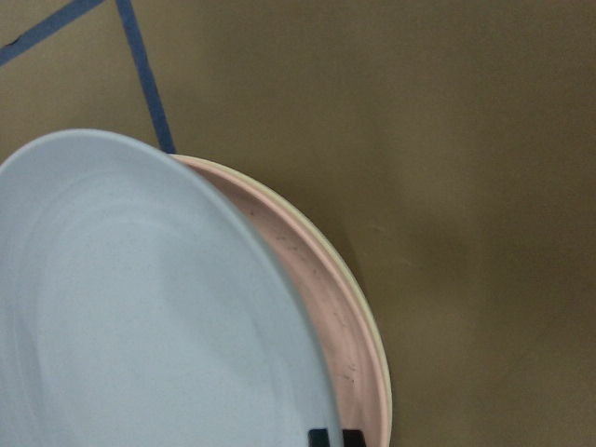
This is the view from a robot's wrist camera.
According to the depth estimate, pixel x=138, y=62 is 24.1 centimeters from the camera.
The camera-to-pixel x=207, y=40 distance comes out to 22.1 centimeters.
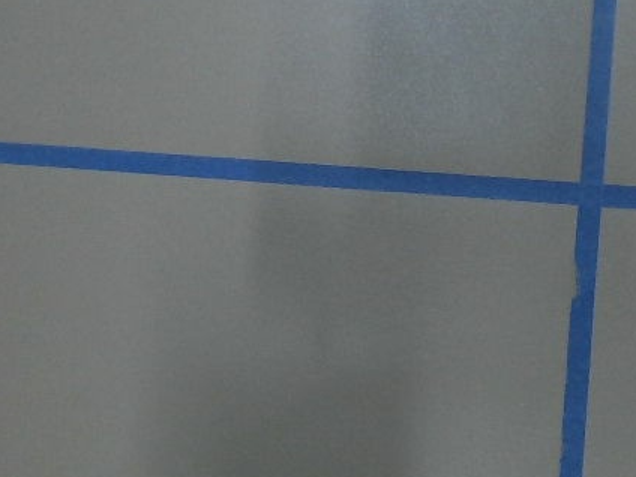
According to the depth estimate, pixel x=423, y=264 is 30.0 centimeters from the camera.
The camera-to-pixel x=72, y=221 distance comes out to 32.3 centimeters.
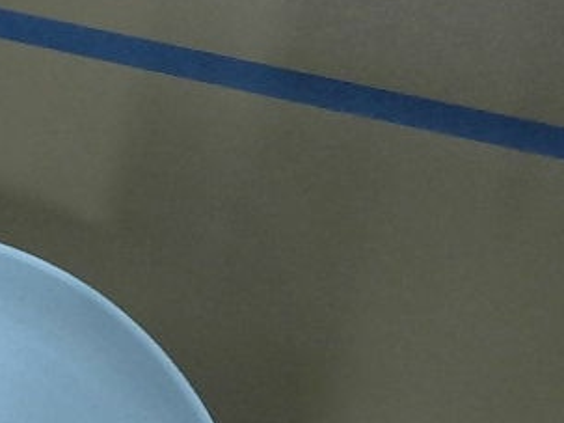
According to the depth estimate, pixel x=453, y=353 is 27.8 centimeters from the camera.
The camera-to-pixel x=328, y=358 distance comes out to 27.9 centimeters.
